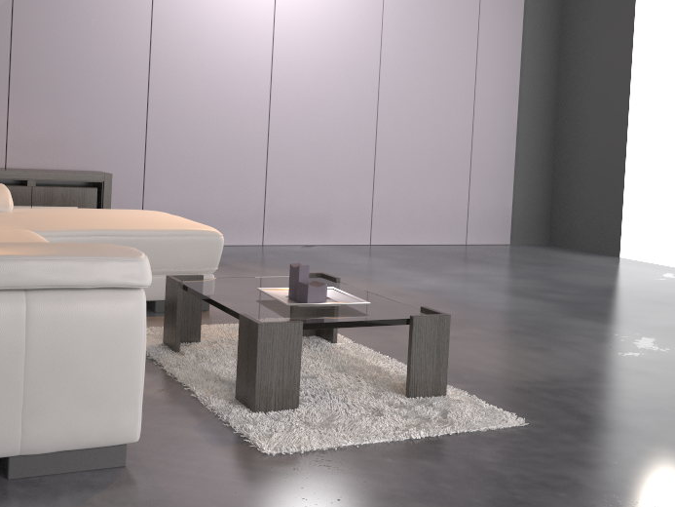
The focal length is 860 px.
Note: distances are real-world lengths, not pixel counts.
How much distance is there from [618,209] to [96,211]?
4.82 metres

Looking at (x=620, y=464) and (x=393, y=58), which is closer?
(x=620, y=464)

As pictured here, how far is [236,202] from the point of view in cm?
673

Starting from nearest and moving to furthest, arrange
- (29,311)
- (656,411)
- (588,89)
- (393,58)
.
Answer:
(29,311) < (656,411) < (393,58) < (588,89)

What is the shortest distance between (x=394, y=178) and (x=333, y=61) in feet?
3.76

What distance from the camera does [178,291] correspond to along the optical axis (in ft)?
10.7

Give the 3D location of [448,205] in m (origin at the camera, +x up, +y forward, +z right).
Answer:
(0.43, 7.72, 0.98)

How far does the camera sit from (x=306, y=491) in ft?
6.93

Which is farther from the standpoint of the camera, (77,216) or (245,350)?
(77,216)

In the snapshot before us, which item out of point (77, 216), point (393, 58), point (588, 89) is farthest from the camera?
point (588, 89)

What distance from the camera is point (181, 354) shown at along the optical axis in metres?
3.28

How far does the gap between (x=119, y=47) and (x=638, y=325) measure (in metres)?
3.95

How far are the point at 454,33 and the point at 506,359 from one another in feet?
15.0

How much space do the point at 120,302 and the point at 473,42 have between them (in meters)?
6.14

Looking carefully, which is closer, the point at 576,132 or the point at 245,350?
the point at 245,350

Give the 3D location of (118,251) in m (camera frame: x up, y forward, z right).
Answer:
(0.01, 2.12, -0.54)

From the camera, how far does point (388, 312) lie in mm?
2958

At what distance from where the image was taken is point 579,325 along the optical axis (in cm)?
442

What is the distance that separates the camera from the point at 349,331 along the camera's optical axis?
155 inches

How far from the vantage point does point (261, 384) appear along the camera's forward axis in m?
2.62

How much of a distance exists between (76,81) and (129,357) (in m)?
4.39

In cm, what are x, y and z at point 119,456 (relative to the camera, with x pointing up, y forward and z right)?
(-50, 216, -54)

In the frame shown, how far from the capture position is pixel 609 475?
238 centimetres
